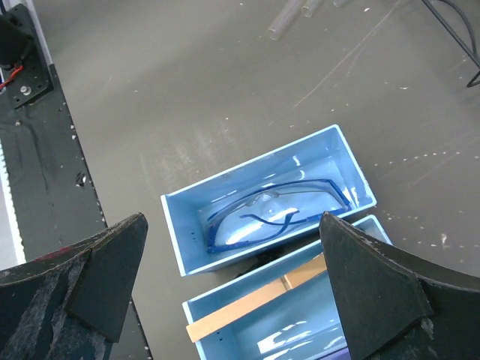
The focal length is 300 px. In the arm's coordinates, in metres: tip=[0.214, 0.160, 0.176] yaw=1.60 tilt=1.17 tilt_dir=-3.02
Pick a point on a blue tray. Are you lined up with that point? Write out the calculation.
Blue tray: at (322, 155)
Spot straight below the gripper: (264, 243)
Gap right in the image ≈ 0.060 m
Gap up in the image ≈ 0.088 m
Image right, in the arm's axes = (cos(yaw), sin(yaw)) = (cos(1.60), sin(1.60)) = (-0.029, 1.000)
Image up, in the arm's axes = (-sin(yaw), cos(yaw)) = (-1.000, -0.029)
Move = gap right × image right + gap up × image up = 0.060 × (-0.029, 1.000) + 0.088 × (-1.000, -0.029) = (-0.090, 0.057) m
Target = tip + move = (0.214, 0.160) + (-0.090, 0.057) = (0.124, 0.217) m
Length of the move = √((-0.090)² + 0.057²) = 0.107 m
Lined up (within 0.02 m)? 0.107 ≥ 0.02, so no
